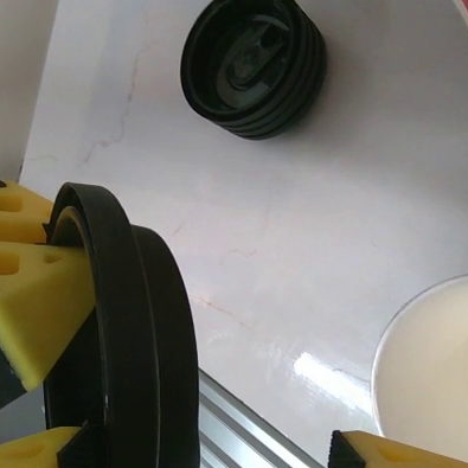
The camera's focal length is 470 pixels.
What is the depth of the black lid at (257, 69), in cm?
31.7
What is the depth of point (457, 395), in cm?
23.8
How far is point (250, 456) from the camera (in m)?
0.357
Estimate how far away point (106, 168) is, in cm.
49.3
